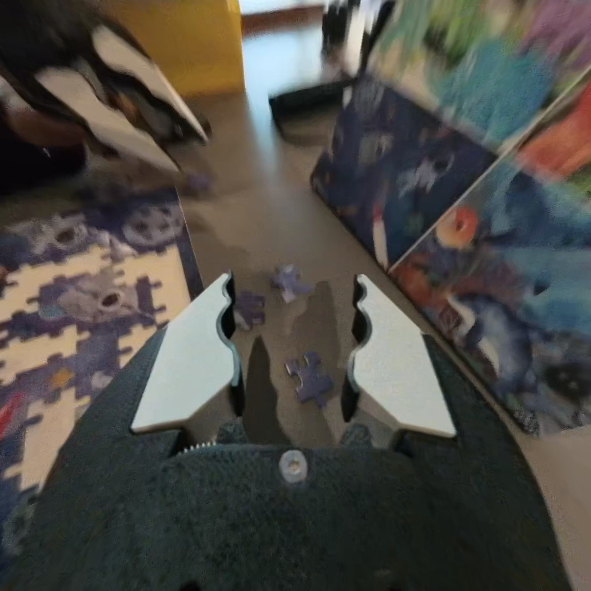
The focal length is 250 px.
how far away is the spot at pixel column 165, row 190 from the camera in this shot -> approx. 292 mm
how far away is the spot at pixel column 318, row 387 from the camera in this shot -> approx. 184 mm
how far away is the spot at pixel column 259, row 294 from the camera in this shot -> approx. 223 mm
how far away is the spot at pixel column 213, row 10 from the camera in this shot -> approx. 325 mm
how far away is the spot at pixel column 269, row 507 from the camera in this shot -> approx. 45 mm
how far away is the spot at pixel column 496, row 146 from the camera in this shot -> approx. 161 mm
